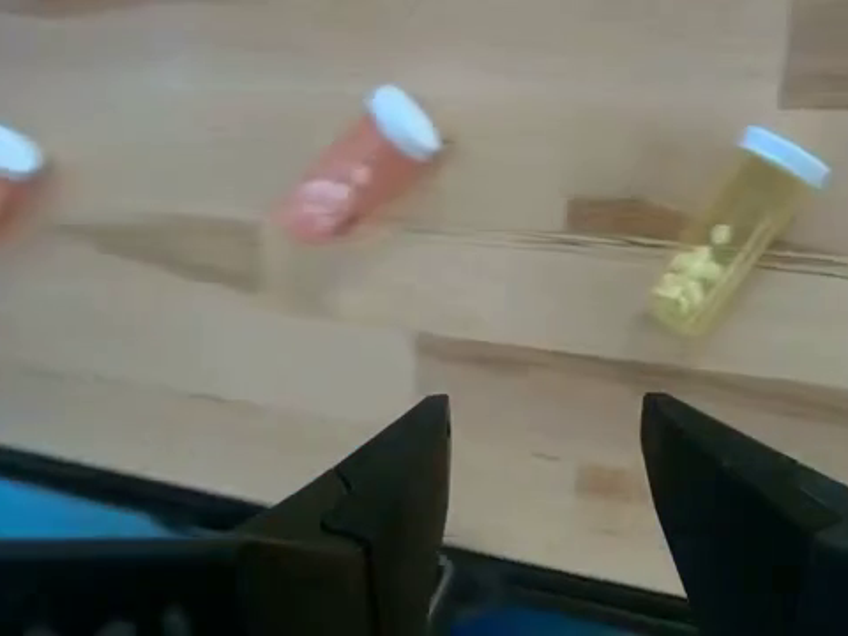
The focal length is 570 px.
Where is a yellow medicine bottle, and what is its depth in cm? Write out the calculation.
Location: (730, 235)
Edge pixels: (680, 330), (793, 143)
Span in the image = sqrt((793 - 680)^2 + (330 - 143)^2) = 218 px
Actual span ≈ 6.8 cm
Depth = focal length * actual span / span in the image = 570 * 6.8 / 218 = 17.8 cm
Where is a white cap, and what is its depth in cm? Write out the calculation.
Location: (762, 142)
Edge pixels: (744, 132), (826, 177)
Span in the image = sqrt((826 - 744)^2 + (177 - 132)^2) = 94 px
Actual span ≈ 2.9 cm
Depth = focal length * actual span / span in the image = 570 * 2.9 / 94 = 17.6 cm
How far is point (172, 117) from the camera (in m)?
0.23
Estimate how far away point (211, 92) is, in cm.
22.5
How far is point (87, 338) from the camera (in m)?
0.28
